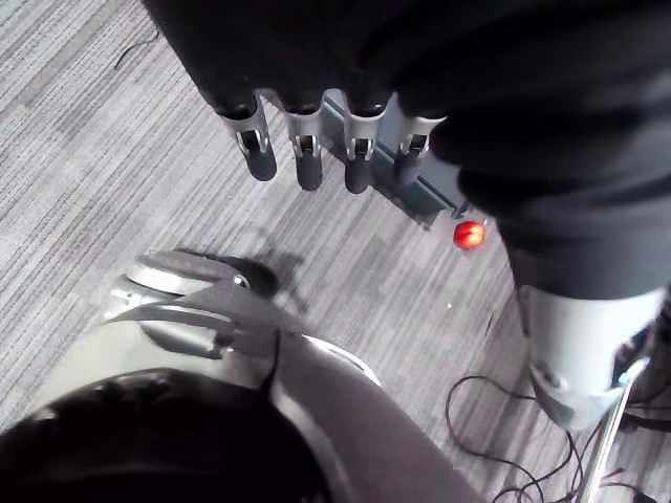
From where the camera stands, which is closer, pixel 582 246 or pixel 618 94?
pixel 618 94

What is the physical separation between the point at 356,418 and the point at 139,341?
123 mm

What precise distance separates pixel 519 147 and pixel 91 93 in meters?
0.663

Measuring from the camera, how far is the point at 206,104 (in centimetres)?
54.9

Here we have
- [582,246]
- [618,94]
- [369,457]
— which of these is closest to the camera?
[618,94]

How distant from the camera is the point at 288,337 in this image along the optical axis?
0.181 meters

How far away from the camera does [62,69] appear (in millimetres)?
486

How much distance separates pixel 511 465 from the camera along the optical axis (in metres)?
0.732

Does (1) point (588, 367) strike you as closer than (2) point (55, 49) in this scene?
Yes

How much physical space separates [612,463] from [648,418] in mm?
155

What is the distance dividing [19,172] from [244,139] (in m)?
0.565

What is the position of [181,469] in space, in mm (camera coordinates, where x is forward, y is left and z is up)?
(114, 59, -75)

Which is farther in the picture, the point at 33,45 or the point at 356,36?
the point at 33,45

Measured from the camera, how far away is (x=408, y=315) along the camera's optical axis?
665 mm

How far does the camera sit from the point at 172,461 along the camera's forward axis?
0.379 feet

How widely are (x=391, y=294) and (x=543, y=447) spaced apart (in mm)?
544

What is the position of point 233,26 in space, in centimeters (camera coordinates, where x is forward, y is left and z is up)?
(6.6, 2.3, 4.9)

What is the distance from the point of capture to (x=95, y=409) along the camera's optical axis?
13.1cm

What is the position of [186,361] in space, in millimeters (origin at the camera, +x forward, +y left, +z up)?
(159, 80, -50)

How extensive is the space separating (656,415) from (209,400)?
49.29 inches

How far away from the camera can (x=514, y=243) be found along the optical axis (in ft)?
0.262

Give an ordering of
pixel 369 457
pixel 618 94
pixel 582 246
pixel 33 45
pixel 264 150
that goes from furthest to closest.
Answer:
pixel 33 45, pixel 264 150, pixel 369 457, pixel 582 246, pixel 618 94

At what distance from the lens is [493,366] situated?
723mm
